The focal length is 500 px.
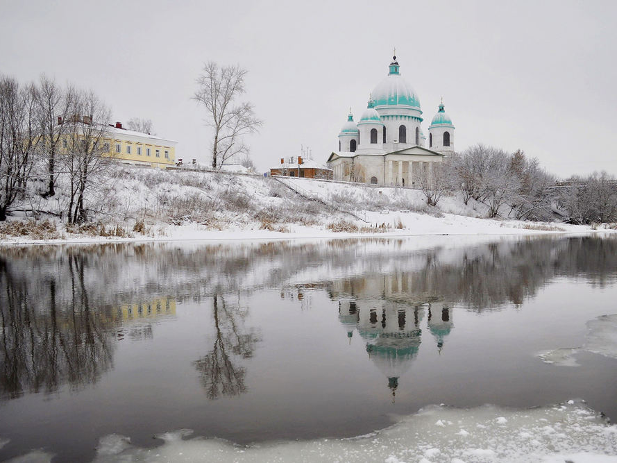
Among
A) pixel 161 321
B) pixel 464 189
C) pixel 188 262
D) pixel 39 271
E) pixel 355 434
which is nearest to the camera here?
pixel 355 434

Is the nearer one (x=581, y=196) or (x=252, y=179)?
(x=252, y=179)

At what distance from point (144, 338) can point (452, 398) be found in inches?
197

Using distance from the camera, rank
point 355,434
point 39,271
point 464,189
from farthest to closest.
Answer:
point 464,189 → point 39,271 → point 355,434

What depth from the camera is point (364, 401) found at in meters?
5.50

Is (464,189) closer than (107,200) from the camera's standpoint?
No

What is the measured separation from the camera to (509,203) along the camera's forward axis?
72342 millimetres

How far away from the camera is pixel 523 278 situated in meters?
15.7

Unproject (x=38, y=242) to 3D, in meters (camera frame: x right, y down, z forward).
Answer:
(-16.10, 0.66, 29.82)

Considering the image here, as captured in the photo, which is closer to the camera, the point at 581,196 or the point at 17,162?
the point at 17,162

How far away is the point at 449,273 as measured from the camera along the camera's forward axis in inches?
646

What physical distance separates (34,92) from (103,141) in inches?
234

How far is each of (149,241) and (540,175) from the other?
66.8 m

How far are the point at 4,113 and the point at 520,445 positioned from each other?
1611 inches

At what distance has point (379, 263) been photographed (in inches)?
763

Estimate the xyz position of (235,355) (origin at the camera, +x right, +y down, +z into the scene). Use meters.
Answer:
(-1.05, 1.79, 7.18)

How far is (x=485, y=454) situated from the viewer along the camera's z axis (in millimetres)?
4403

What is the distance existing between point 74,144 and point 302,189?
2448 cm

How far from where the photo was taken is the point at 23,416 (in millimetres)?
5125

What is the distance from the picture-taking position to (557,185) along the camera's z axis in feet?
257

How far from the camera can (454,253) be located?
24.6m

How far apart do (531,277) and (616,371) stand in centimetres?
1002

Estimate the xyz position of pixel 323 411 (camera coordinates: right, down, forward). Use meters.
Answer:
(0.16, 1.90, 5.22)
